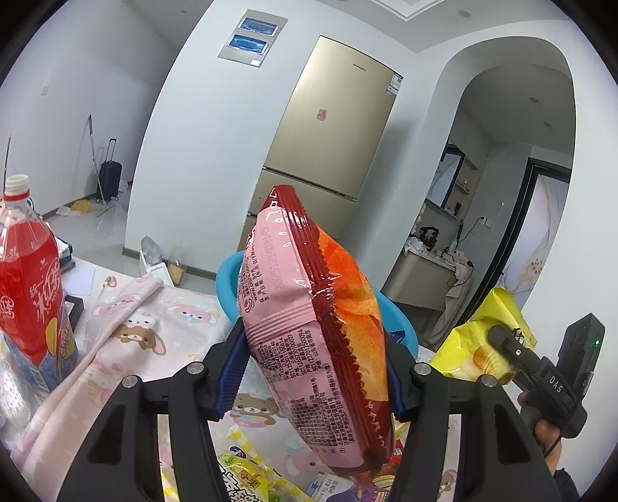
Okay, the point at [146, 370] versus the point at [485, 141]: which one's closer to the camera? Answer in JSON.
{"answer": "point at [146, 370]"}
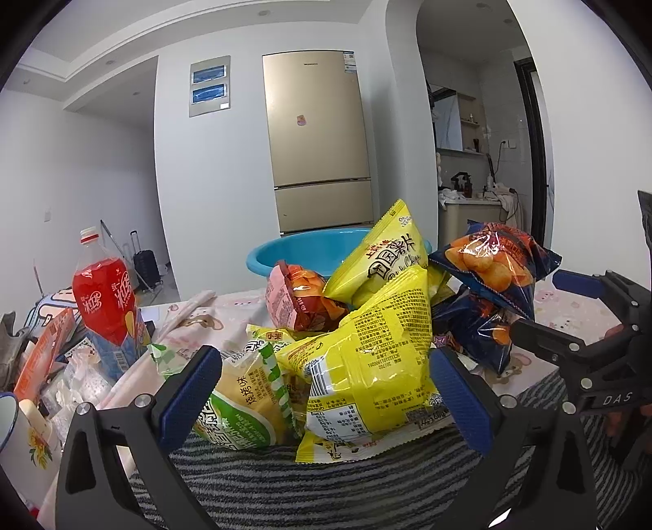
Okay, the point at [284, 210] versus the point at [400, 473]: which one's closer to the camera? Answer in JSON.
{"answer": "point at [400, 473]"}
